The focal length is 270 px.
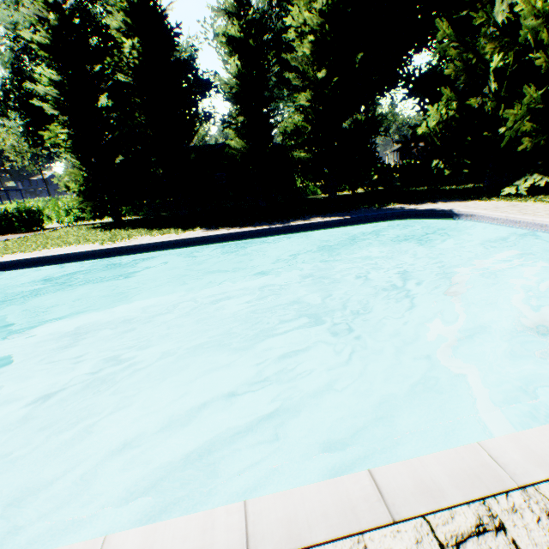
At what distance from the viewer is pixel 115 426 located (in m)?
5.69

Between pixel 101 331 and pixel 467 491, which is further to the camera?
pixel 101 331

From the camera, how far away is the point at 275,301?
33.0 ft

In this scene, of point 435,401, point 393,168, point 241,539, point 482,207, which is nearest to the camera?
point 241,539

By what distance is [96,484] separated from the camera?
4.59 meters

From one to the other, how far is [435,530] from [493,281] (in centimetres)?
923

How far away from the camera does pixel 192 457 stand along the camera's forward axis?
4.78 metres

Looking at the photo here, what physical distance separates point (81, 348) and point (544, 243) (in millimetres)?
14596

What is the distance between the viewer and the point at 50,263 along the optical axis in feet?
33.2

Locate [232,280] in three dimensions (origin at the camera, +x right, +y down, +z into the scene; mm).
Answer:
(-1744, 234, 11508)

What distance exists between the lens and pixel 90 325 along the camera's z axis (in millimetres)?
10555

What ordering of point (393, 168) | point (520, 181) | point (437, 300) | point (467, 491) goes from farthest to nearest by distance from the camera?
point (393, 168) → point (520, 181) → point (437, 300) → point (467, 491)

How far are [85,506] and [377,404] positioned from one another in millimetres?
5120

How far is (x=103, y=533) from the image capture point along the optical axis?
12.8ft

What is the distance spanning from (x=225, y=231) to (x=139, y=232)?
182 inches

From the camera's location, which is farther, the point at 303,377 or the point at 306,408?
the point at 303,377

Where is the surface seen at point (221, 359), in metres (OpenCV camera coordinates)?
(-1.40, 2.26, 7.27)

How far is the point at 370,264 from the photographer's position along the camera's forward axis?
12062mm

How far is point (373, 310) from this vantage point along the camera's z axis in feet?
27.7

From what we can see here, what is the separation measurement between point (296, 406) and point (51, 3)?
21.7 metres

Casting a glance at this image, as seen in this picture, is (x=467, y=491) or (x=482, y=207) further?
(x=482, y=207)

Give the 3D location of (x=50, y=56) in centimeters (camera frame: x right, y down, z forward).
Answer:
(-1166, -1135, 1427)

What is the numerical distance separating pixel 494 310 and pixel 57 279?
46.4 ft
